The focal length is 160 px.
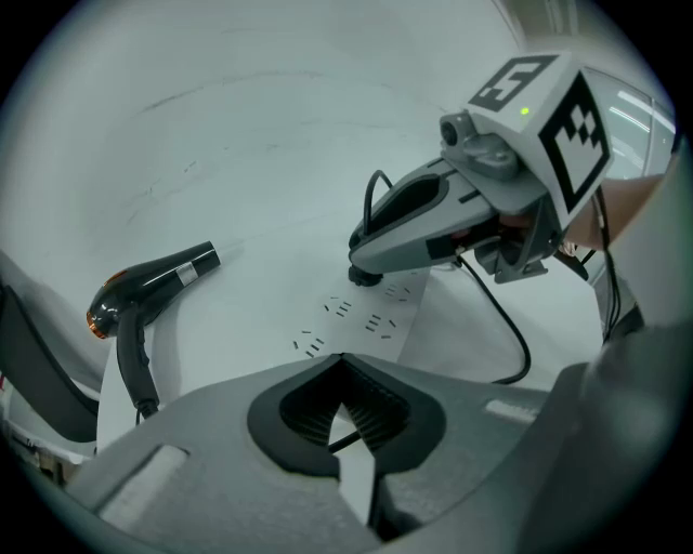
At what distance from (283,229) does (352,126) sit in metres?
0.28

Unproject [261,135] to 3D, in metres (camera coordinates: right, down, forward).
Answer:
(-0.152, -0.253, 0.223)

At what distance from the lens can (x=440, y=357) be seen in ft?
0.42

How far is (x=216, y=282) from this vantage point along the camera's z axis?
218mm

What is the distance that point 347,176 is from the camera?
359 millimetres

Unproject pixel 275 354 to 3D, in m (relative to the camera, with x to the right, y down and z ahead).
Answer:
(-0.066, 0.075, 0.139)

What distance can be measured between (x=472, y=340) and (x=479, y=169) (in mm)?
155

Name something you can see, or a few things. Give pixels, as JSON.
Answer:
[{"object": "hair dryer", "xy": [152, 292]}, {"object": "white power strip", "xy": [364, 319]}]

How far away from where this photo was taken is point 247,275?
228 millimetres

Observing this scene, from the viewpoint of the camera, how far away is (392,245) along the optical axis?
0.337ft

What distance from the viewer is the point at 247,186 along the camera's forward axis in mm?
263

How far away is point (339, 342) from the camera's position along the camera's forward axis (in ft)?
0.44

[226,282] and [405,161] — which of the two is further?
[405,161]

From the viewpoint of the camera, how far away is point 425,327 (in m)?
0.15

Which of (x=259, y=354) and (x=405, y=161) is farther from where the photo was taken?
(x=405, y=161)

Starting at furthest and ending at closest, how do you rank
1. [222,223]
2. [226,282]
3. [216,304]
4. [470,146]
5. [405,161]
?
[405,161]
[222,223]
[226,282]
[216,304]
[470,146]

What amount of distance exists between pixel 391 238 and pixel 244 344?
0.17m

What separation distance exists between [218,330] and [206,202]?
24.1 centimetres
